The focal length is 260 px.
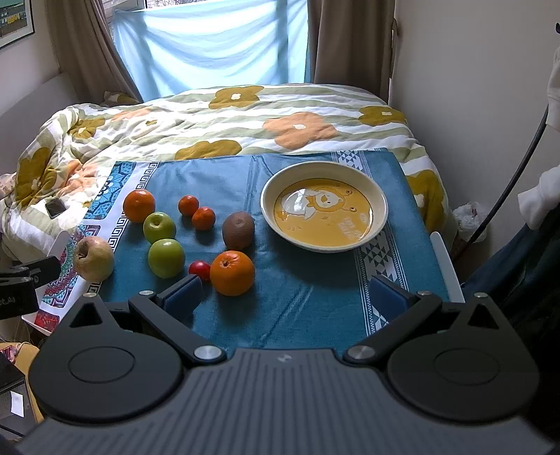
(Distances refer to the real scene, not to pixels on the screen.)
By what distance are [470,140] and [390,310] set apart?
1016 mm

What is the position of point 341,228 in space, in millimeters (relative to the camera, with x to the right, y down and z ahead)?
(91, 21, 401)

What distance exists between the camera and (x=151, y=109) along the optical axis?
119.1 centimetres

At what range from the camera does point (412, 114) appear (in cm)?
121.6

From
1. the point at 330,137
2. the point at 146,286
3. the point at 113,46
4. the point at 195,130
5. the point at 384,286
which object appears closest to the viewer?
the point at 384,286

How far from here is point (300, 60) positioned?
1.526 m

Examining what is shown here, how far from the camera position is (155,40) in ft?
4.277

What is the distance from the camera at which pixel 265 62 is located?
1.518m

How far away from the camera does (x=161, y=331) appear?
64mm

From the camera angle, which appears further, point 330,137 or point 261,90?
point 261,90

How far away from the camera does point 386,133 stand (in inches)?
36.96

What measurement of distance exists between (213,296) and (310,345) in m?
0.142

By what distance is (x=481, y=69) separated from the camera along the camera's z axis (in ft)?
2.034

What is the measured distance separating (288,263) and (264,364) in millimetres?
314

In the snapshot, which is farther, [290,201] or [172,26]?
[172,26]

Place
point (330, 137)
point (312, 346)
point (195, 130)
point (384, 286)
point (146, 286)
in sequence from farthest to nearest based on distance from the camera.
1. point (195, 130)
2. point (330, 137)
3. point (146, 286)
4. point (312, 346)
5. point (384, 286)

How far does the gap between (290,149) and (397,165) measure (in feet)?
1.599

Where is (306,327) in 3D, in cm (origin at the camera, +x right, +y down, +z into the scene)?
(2.9, 13.8, 29.9)

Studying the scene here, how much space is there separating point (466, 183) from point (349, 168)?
0.724 metres

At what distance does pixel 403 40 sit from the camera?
1099 mm

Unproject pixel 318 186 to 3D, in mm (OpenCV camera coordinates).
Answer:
(64, -51, 470)

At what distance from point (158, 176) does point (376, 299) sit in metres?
0.528

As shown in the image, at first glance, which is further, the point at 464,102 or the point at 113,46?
the point at 113,46
